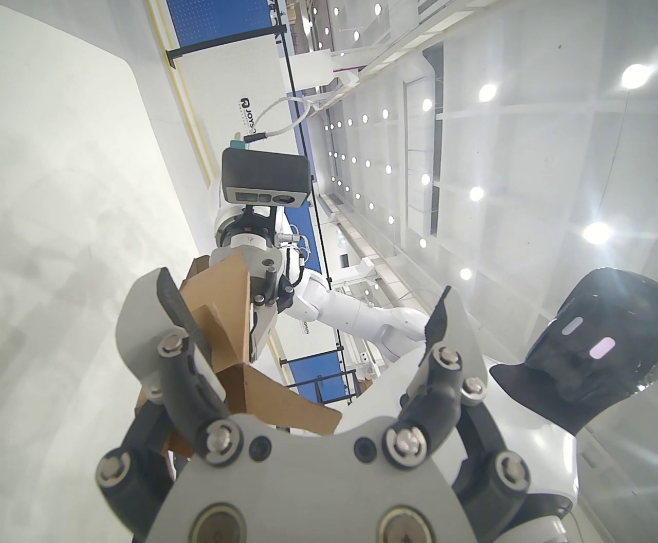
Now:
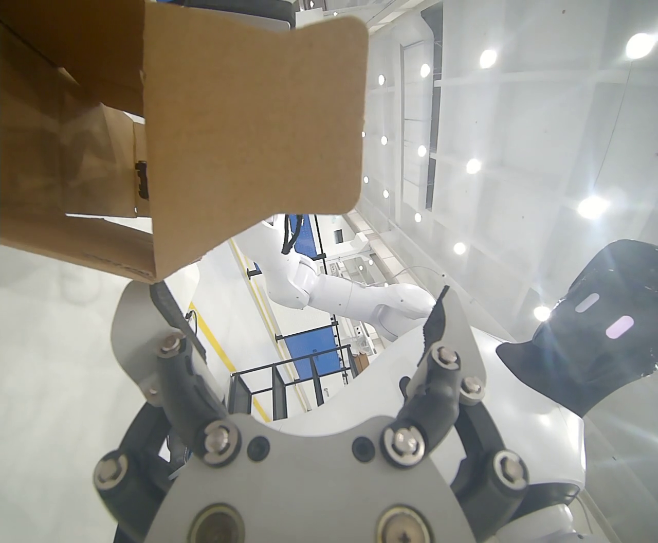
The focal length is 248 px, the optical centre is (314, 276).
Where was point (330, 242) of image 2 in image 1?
[336, 266]
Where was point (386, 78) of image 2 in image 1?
[390, 113]
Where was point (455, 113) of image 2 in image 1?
[457, 144]
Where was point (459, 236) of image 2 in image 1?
[465, 261]
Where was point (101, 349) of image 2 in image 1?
hidden
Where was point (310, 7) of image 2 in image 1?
[319, 48]
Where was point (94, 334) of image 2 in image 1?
hidden
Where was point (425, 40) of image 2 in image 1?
[426, 77]
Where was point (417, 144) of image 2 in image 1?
[420, 173]
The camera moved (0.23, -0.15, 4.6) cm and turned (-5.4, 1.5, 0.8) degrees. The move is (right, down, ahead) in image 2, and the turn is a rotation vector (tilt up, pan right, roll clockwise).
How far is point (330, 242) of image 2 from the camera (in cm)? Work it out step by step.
Match in image 1: (336, 266)
Lens distortion: small
Without the rotation = (336, 266) rotated by (5.4, -1.5, -0.8) degrees = (329, 242)
Parallax in x = 329 - 330 = -1 px, too small to triangulate
Estimated depth ≈ 593.2 cm
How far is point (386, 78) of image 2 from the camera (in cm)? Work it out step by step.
Match in image 1: (390, 113)
Lens distortion: too large to triangulate
Estimated depth ≈ 486.2 cm
